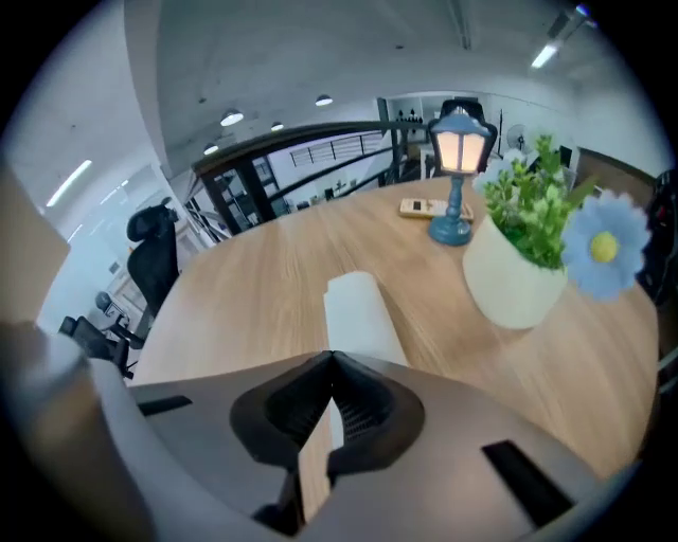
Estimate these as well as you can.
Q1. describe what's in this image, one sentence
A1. A wide-angle gripper view of a wooden table with a folded white item, a small blue lantern lamp, a yellowish handheld object and a white pot of greenery and flowers, in an office-like room with black chairs and railings.

Q2. What distance is the wooden table at (243,276) from the camera at? I need it in inches. Round it.
A2. 11 inches

Q3. Which one is more distant from the lens: pixel (453,163) or pixel (247,310)?
A3. pixel (247,310)

Q4. Given pixel (277,193) and the small blue lamp at (459,159), return the one farther from the camera.
A4. pixel (277,193)

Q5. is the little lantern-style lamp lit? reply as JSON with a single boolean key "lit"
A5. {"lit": true}

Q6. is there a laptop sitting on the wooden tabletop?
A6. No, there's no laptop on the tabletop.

